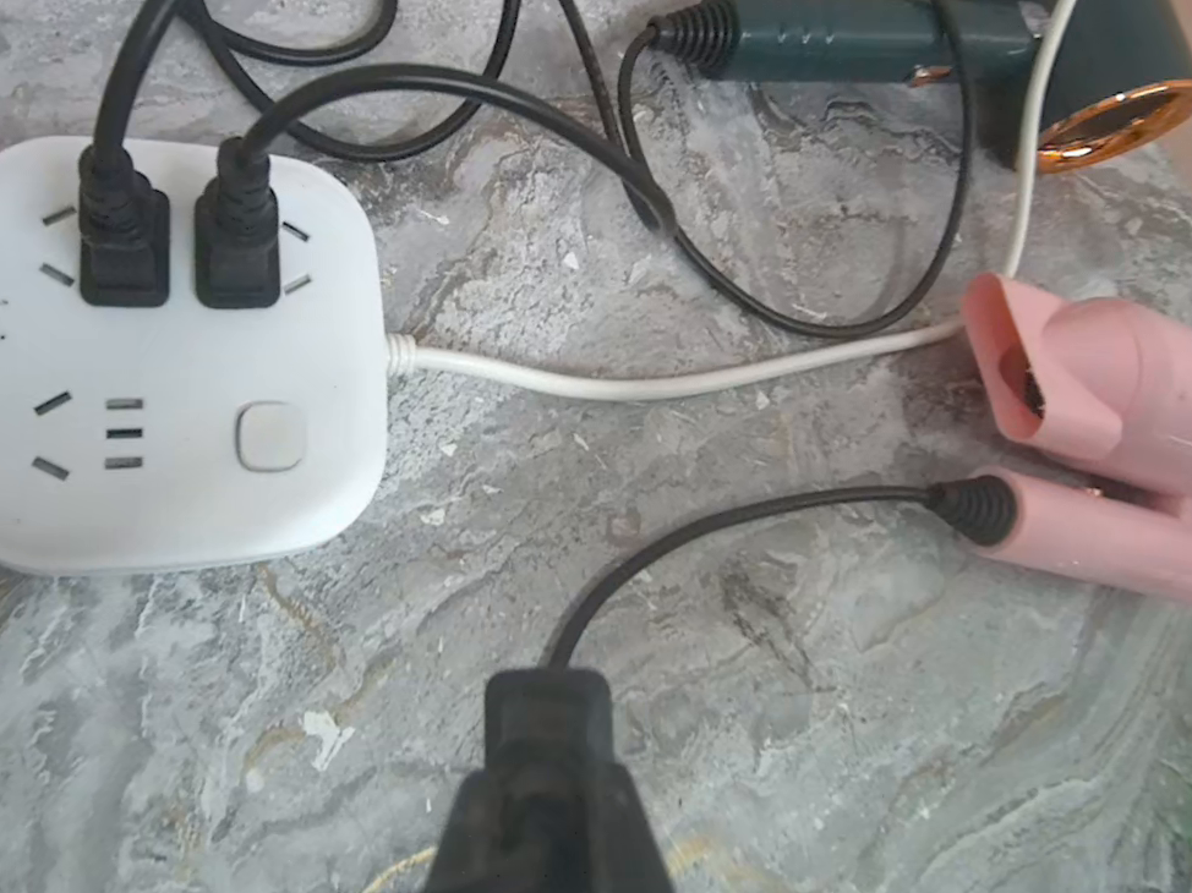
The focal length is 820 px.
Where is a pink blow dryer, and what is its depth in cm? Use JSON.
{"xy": [1166, 409], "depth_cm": 29.9}
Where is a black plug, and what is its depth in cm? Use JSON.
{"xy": [236, 220], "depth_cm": 18.0}
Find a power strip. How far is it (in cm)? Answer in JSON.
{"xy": [170, 434], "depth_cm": 18.6}
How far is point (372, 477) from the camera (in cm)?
20.3
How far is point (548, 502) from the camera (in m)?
0.251
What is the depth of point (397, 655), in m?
0.222
